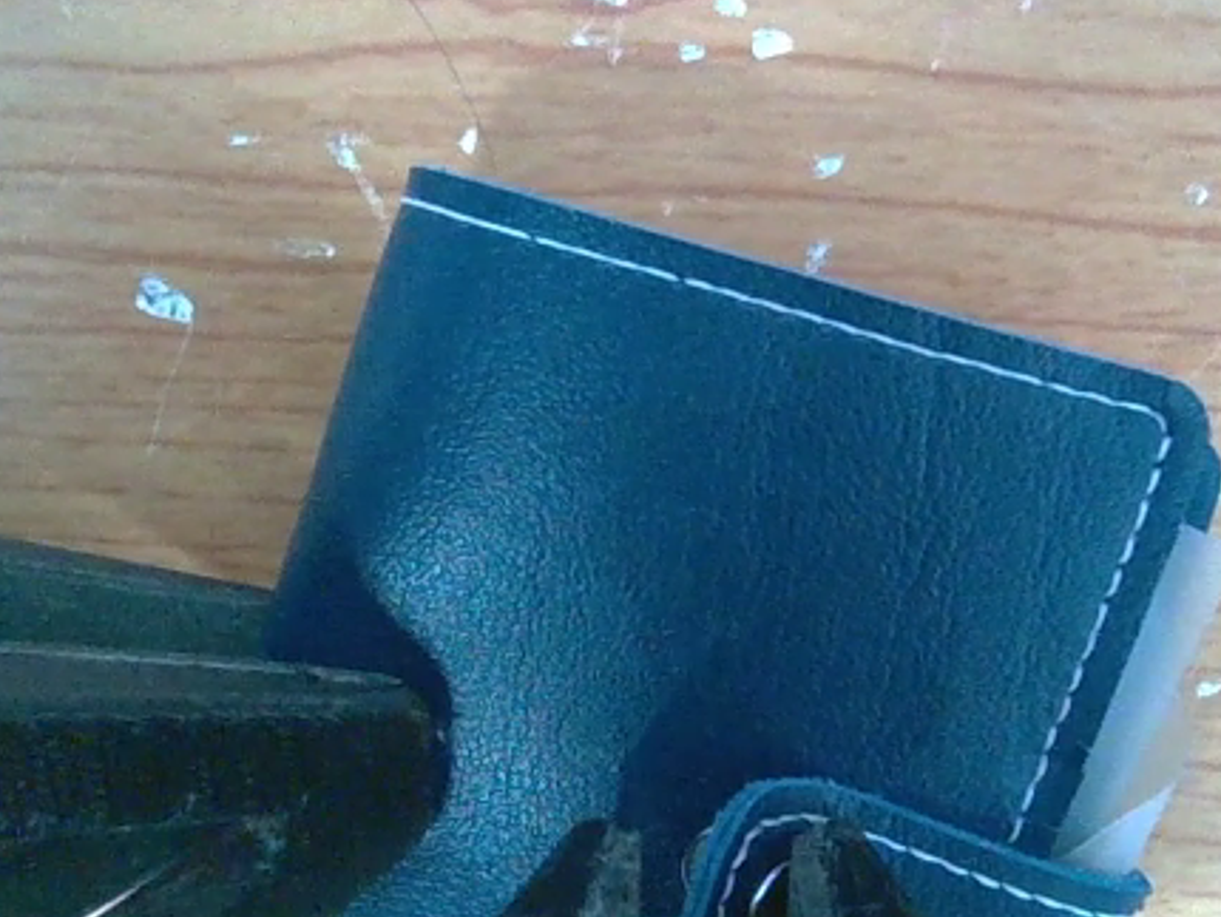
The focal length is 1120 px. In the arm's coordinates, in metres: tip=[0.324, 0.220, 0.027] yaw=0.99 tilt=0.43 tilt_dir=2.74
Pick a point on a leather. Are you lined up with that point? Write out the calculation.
Leather: pixel (722, 529)
Spot straight below the gripper: (723, 867)
Offset right in the image ≈ 0.000 m
Offset up in the image ≈ 0.029 m
Image right, in the arm's axes = (cos(yaw), sin(yaw)) = (cos(0.99), sin(0.99)) = (0.549, 0.836)
Image up, in the arm's axes = (-sin(yaw), cos(yaw)) = (-0.836, 0.549)
Move = offset right · image right + offset up · image up = 0.000 · (0.549, 0.836) + 0.029 · (-0.836, 0.549) = (-0.024, 0.016) m
Target = tip + move = (0.324, 0.220) + (-0.024, 0.016) = (0.300, 0.236) m
Length of the move = √((-0.024)² + 0.016²) = 0.029 m
Lined up (within 0.02 m)? 0.029 ≥ 0.02, so no
